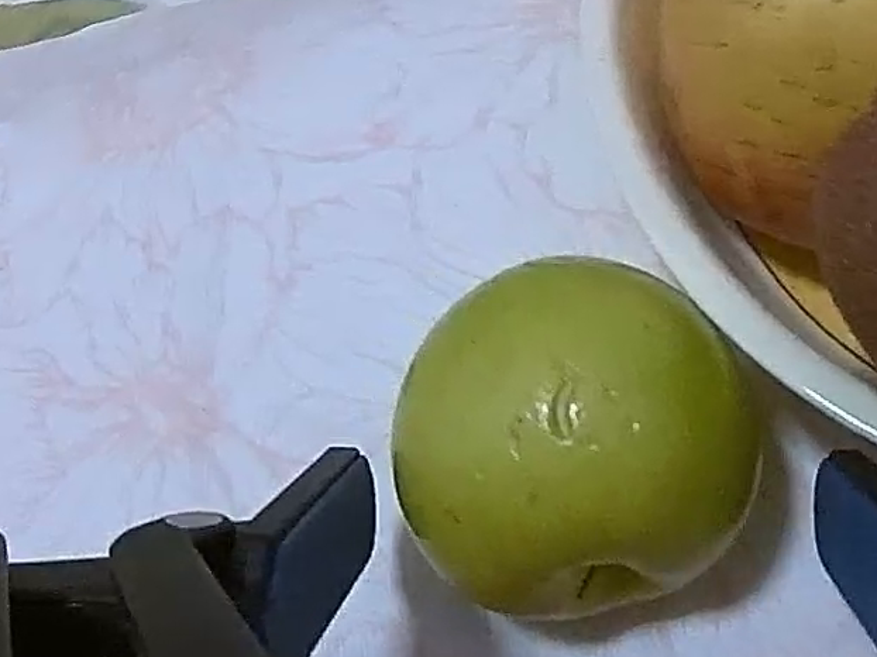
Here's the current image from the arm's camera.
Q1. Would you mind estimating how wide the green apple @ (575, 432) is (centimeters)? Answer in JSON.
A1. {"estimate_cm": 5.2}

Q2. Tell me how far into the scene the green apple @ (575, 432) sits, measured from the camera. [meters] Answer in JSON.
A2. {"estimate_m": 0.137}

